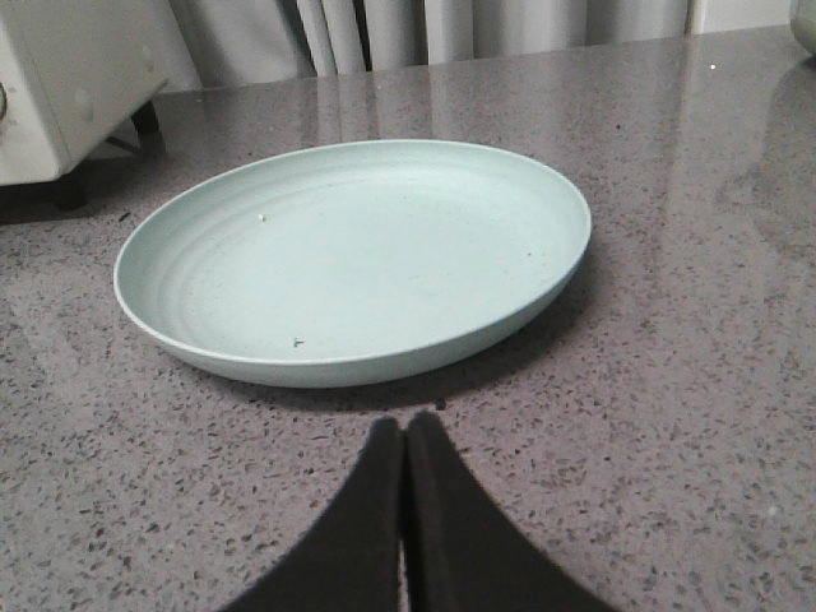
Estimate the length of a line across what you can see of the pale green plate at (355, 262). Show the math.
True size ≈ 18.3 cm
Edge pixels: (117, 297), (589, 230)
Size in the image = √((589 - 117)² + (297 - 230)²) = 477 px
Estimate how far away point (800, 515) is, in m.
0.165
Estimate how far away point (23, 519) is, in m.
0.185
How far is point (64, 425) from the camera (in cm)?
21.8
